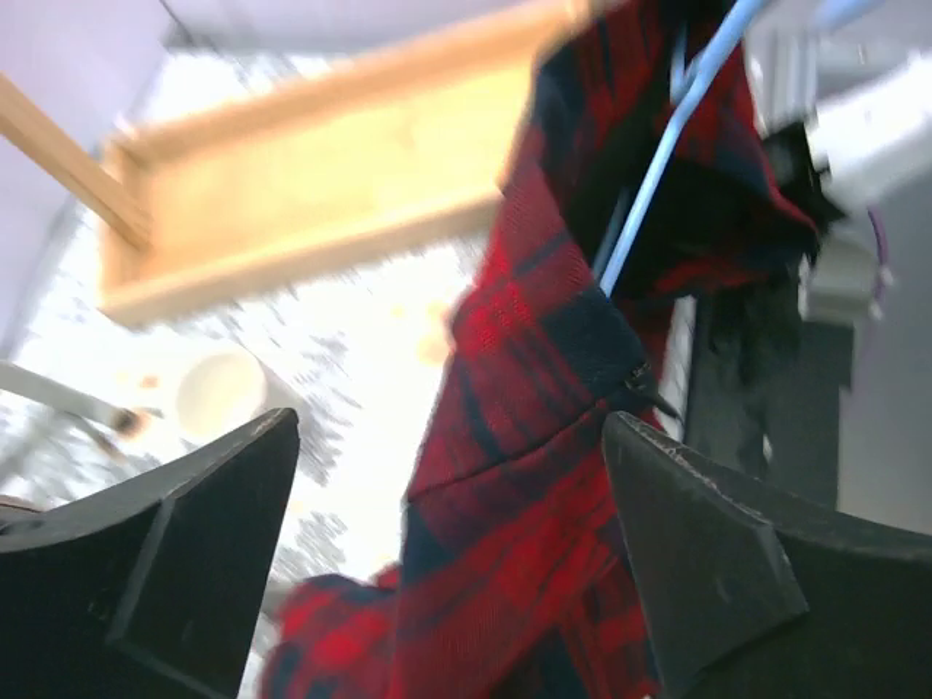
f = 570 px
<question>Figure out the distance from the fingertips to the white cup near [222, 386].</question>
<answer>35.2cm</answer>
